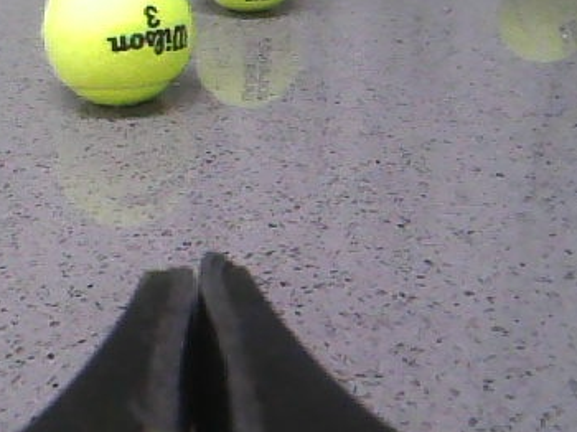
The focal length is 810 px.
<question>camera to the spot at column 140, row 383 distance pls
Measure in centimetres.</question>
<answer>8.5 centimetres.</answer>
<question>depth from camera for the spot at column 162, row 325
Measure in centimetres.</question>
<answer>Roughly 10.0 centimetres from the viewpoint.</answer>
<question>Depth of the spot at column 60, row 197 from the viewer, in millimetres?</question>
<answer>It's 298 millimetres away.</answer>
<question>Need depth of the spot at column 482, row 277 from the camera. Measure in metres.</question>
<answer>0.269 metres, roughly.</answer>
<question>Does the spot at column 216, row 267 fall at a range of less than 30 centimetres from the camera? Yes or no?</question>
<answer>Yes.</answer>
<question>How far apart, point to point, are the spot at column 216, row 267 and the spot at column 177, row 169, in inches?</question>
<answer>That's roughly 8.2 inches.</answer>
